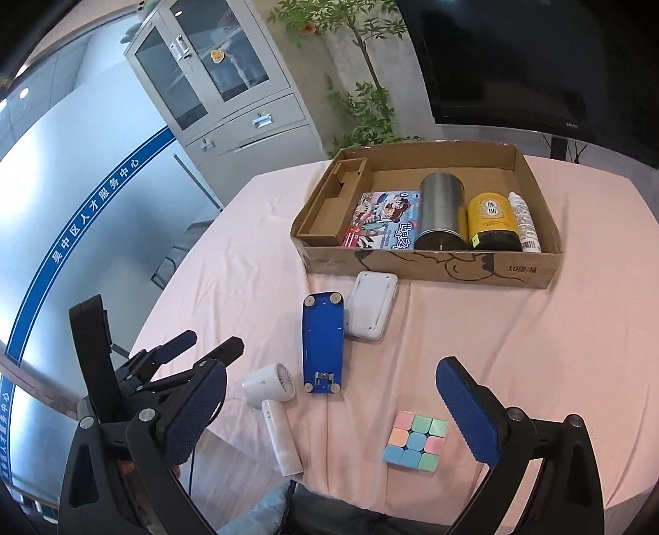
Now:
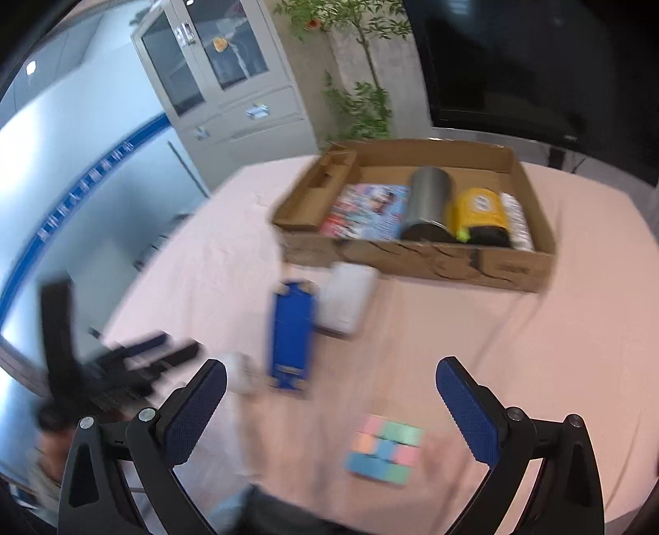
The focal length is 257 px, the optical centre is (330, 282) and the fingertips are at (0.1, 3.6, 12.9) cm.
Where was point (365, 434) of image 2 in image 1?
[397, 429]
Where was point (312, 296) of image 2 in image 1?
[339, 307]
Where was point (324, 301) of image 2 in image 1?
[349, 310]
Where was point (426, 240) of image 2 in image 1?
[441, 248]
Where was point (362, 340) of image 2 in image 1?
[387, 343]
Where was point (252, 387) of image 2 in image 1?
[288, 393]
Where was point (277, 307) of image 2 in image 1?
[305, 317]
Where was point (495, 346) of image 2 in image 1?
[508, 343]
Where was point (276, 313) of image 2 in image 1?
[305, 323]
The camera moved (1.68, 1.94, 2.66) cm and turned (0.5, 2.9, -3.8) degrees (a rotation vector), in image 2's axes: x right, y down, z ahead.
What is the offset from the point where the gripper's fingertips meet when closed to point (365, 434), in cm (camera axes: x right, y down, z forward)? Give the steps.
In image 1: (397, 429)
Lens distortion: too large to triangulate
Depth by eye ≈ 23.4 cm
Right of the camera ≈ 3.7 cm
Down from the camera ≈ 16.0 cm
Offset = (right, down, depth) - fingertips = (3.7, 16.0, 23.4) - (0.1, 3.6, 12.9) = (3.6, 12.4, 10.5) cm
Would the fingertips close on that exact spot? no
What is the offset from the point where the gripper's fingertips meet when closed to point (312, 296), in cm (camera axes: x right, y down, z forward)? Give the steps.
In image 1: (339, 307)
Lens distortion: small
Corrected for the turn = (339, 307) rotated by (-0.5, -2.9, 3.8) degrees = (324, 309)
Shift in y = 309 - 296 = 13 px
Pixels from centre = 309 - 282 = 27 px
Depth = (focal length * move down - pixels from centre * move ahead) / shift = (257 * 1.94 - 27 * 2.66) / 13 = (498.58 - 71.82) / 13 = 426.76 / 13 = 32.8 cm
Right of the camera = (x - centre x) * depth / focal length = (312 - 330) * 32.8 / 257 = -2.3 cm
Down from the camera = (y - centre y) * depth / focal length = (296 - 282) * 32.8 / 257 = 1.8 cm
Offset = (right, down, depth) - fingertips = (-2.3, 1.8, 32.8) - (0.1, 3.6, 12.9) = (-2.4, -1.8, 19.9) cm
Would the fingertips close on that exact spot? no
